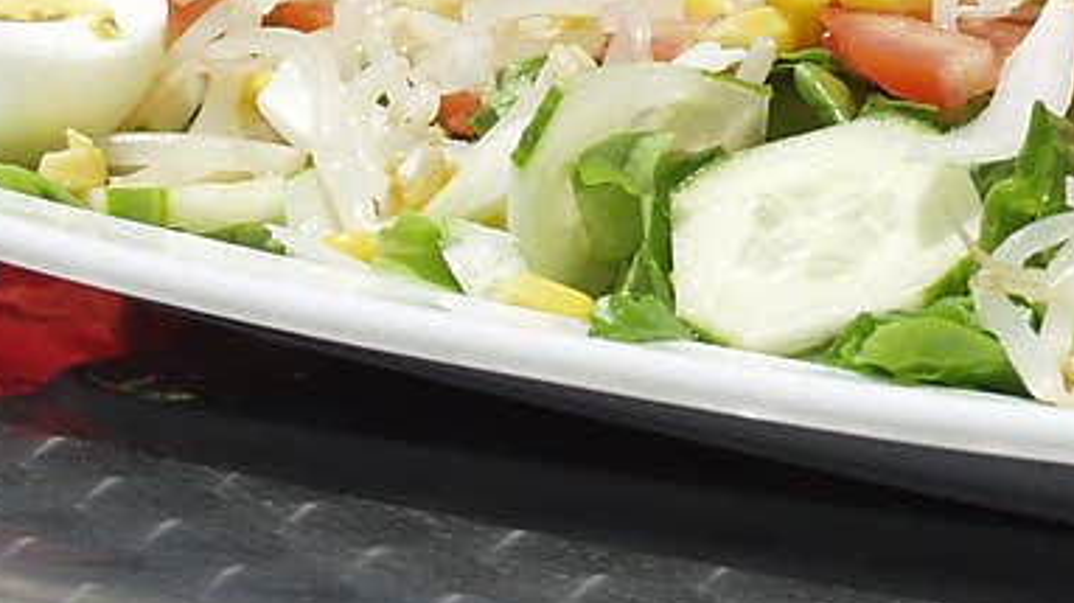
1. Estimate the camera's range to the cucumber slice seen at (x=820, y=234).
Roughly 20.9 inches
